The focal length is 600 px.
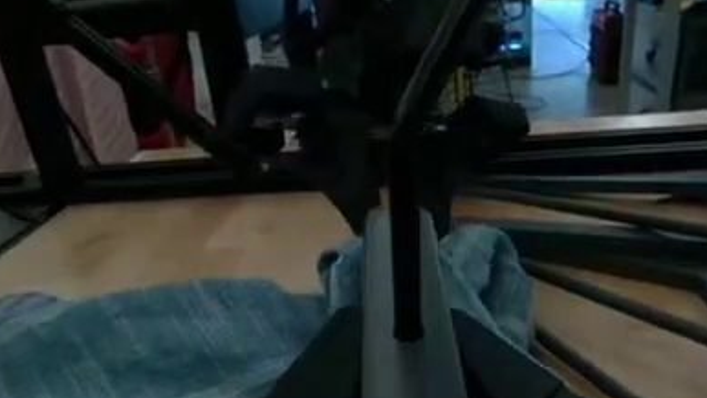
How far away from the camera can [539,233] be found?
0.441 meters

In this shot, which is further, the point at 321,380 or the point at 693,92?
the point at 693,92

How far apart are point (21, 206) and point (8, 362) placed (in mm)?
439

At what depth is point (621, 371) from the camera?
1.055ft

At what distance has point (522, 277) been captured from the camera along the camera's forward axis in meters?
0.344

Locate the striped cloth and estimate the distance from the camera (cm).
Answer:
(24,376), 29.9 cm

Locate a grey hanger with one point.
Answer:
(413, 338)

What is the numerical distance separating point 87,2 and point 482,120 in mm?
883

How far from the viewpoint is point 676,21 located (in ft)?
9.410

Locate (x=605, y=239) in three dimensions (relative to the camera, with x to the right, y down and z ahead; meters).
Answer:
(0.180, 0.029, 0.425)

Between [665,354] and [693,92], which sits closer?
[665,354]

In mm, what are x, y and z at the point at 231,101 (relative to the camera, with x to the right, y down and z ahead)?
(-70, -55, 340)

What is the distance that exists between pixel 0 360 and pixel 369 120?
23.8 centimetres

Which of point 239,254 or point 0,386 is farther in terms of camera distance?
point 239,254

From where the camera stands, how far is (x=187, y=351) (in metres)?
0.312

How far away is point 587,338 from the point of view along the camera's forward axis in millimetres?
352

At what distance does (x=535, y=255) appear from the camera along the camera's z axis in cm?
44.2

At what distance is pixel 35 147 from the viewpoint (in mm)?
654

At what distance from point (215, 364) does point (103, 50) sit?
16.40 inches
